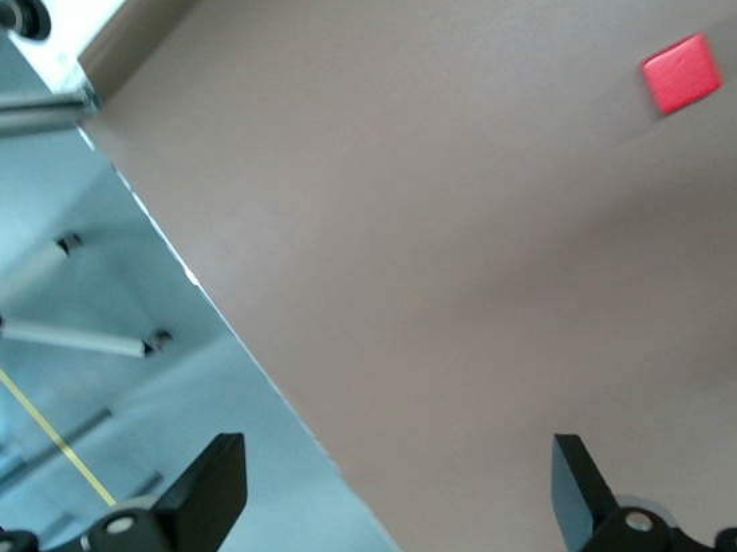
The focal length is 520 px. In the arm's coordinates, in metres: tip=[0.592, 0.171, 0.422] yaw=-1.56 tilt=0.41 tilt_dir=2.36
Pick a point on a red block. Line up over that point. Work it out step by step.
Red block: at (681, 73)
Where the gripper would land: (543, 165)
Gap right in the picture ≈ 0.114 m
Gap up in the picture ≈ 0.094 m
Picture right, in the arm's axes = (cos(yaw), sin(yaw)) = (cos(-1.56), sin(-1.56)) = (0.011, -1.000)
Picture up, in the arm's axes = (-sin(yaw), cos(yaw)) = (1.000, 0.011)
Move = gap right × picture right + gap up × picture up = 0.114 × (0.011, -1.000) + 0.094 × (1.000, 0.011) = (0.095, -0.113) m
New position = tip + move = (0.592, 0.171) + (0.095, -0.113) = (0.687, 0.058) m
Length of the move = √(0.095² + (-0.113)²) = 0.148 m
Lined up already (within 0.02 m)? 0.148 ≥ 0.02, so no
